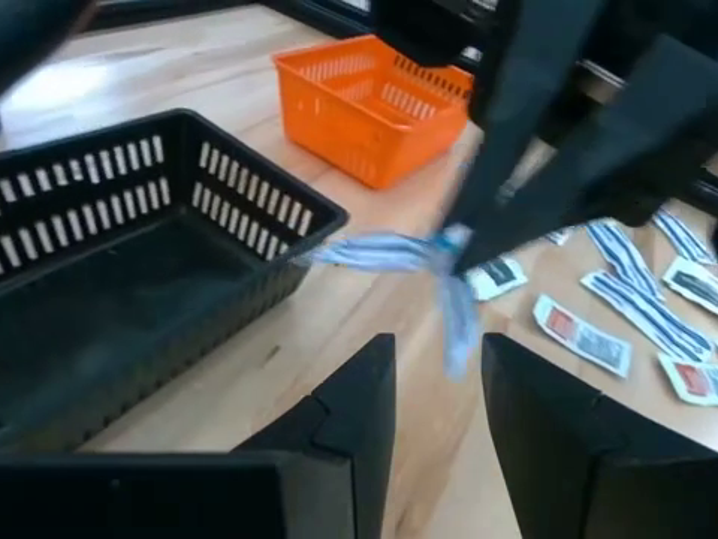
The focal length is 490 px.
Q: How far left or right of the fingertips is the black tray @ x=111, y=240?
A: 15.8cm left.
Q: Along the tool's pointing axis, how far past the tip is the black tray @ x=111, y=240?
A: 14.1cm.
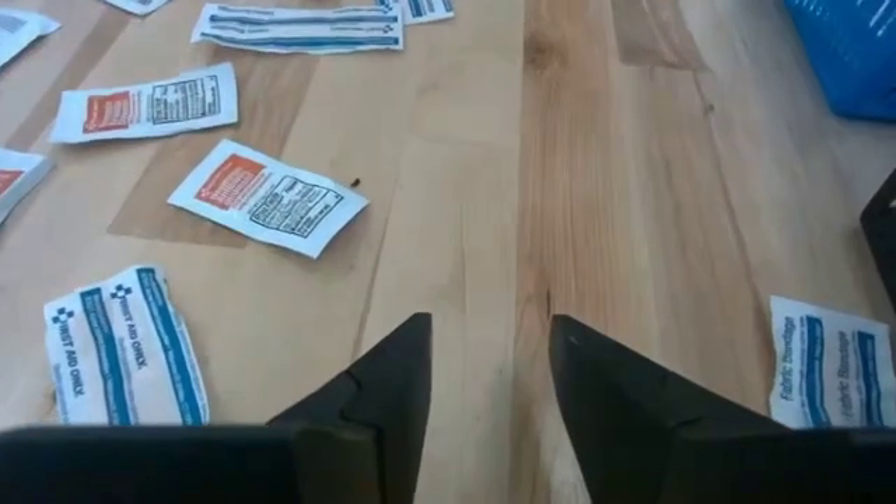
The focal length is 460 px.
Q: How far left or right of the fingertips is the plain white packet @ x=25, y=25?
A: 19.1cm left.
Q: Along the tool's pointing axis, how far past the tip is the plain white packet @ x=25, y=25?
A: 12.0cm.
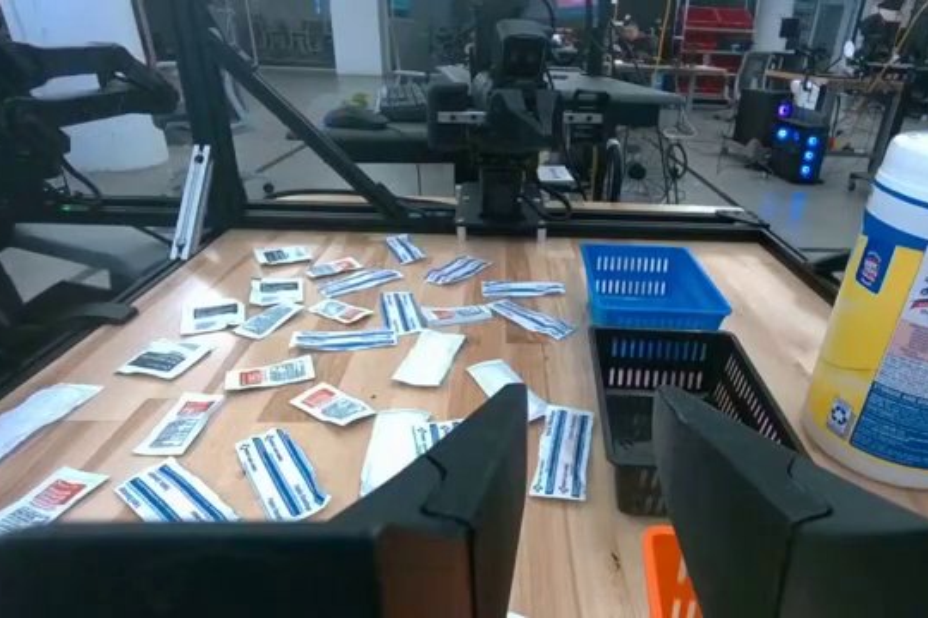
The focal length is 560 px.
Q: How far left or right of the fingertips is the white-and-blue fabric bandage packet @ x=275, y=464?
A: 17.6cm left.
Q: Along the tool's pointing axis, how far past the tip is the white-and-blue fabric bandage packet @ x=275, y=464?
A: 19.7cm.
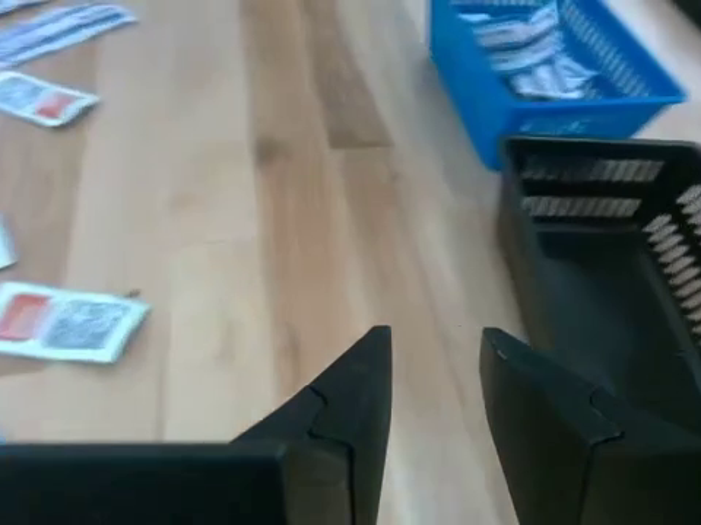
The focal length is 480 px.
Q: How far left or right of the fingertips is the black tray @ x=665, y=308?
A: 12.7cm right.
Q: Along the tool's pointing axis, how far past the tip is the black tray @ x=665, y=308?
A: 12.1cm.
